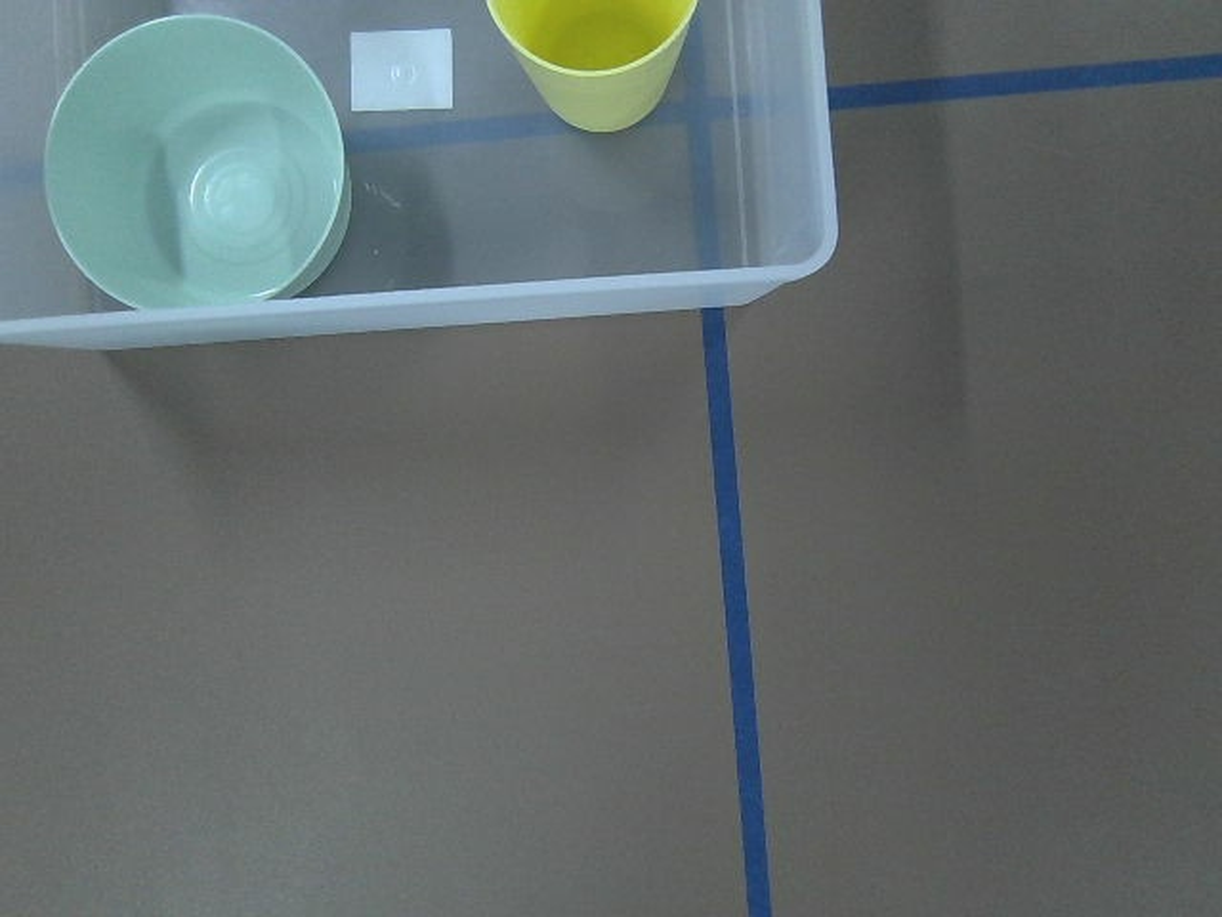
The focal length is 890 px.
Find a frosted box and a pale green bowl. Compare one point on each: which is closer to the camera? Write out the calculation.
Frosted box: at (766, 285), depth: about 30.4 cm
Pale green bowl: at (191, 165), depth: about 38.6 cm
Compare the depths: 30.4 < 38.6
Answer: frosted box
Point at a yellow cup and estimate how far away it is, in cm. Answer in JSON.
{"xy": [590, 56], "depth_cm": 38.4}
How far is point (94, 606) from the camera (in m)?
0.39
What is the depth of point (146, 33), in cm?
34.5
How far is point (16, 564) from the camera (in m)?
0.39
